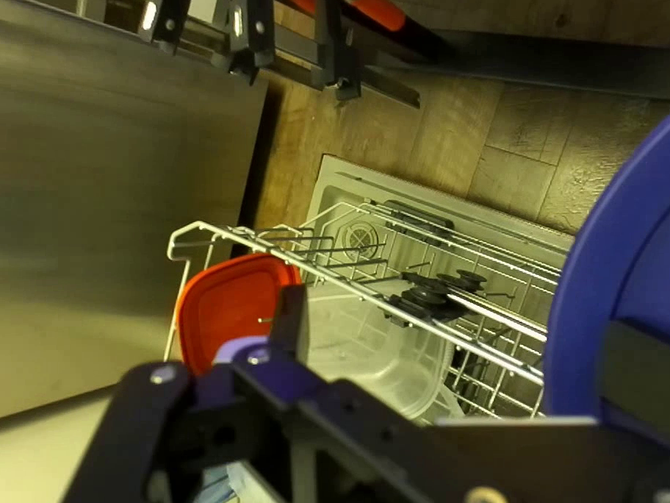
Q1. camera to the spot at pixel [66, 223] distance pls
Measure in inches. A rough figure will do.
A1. About 40 in from the camera.

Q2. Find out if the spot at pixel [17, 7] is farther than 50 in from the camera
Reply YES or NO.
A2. NO

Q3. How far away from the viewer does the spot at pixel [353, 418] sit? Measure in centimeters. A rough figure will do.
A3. About 9 cm from the camera.

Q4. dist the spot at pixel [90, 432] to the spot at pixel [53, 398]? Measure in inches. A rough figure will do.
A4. Close to 4 in.

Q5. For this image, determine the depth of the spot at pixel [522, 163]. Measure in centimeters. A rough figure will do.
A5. I'd estimate 107 cm.

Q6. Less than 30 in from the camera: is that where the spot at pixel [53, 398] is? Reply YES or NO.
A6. NO

